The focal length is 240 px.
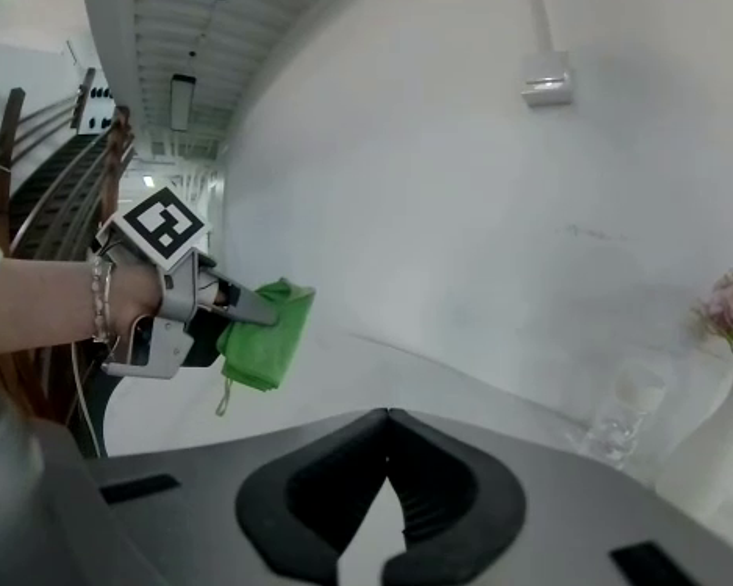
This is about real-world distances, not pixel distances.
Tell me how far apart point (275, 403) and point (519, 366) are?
43.1cm

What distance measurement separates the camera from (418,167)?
20.03 inches

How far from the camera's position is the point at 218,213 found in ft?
8.886

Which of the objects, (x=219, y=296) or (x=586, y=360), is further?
(x=586, y=360)

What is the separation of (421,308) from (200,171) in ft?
15.498

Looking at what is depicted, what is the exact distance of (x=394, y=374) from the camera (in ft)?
1.514

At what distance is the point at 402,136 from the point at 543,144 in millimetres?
342

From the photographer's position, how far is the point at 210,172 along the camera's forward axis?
3.279 m

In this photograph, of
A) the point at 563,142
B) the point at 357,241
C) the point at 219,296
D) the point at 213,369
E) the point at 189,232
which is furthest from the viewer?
the point at 357,241

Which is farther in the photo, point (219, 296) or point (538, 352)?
point (538, 352)

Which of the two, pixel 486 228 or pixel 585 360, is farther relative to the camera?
pixel 486 228

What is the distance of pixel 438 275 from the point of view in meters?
0.494

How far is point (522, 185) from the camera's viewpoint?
1.120 feet

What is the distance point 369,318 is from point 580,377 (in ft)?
1.714

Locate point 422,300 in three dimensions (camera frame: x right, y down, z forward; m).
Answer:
(0.128, 0.018, 0.530)

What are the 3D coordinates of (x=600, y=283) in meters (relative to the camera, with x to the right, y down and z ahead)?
(0.355, -0.016, 0.262)

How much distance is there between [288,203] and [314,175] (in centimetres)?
26.2

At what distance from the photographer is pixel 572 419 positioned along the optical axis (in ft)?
0.950

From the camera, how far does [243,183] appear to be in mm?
1774

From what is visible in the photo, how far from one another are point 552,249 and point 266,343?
439 millimetres

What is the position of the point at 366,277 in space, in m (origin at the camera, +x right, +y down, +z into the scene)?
(-0.001, -0.045, 0.675)

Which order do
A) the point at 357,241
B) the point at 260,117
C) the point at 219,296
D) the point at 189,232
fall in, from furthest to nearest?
the point at 260,117 → the point at 357,241 → the point at 219,296 → the point at 189,232

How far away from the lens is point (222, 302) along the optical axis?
0.214 metres
